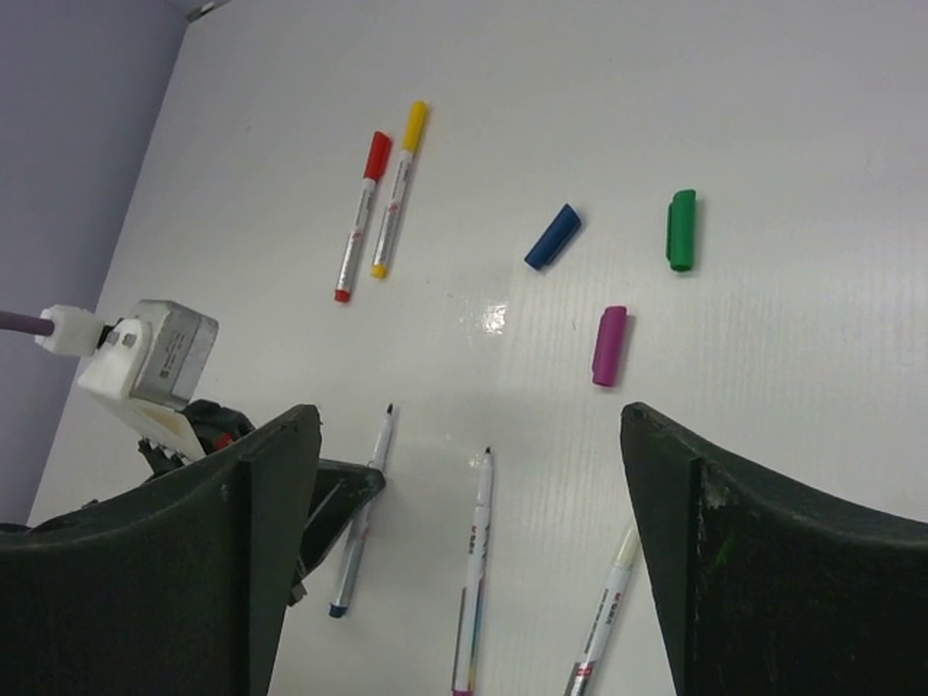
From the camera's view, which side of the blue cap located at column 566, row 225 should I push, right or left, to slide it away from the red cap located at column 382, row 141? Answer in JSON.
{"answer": "left"}
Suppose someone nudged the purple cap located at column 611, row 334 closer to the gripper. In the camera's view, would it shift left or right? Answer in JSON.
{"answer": "left"}
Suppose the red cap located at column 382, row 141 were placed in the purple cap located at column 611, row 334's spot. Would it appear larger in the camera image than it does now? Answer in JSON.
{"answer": "yes"}
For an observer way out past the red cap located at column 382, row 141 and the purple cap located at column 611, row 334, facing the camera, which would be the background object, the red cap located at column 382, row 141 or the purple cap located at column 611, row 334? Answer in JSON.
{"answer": "the purple cap"}
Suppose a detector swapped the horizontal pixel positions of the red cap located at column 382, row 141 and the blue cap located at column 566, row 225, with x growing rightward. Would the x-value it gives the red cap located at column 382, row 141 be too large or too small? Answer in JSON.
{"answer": "too large"}
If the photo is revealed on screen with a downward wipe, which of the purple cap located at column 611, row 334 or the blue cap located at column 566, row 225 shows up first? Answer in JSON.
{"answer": "the blue cap"}
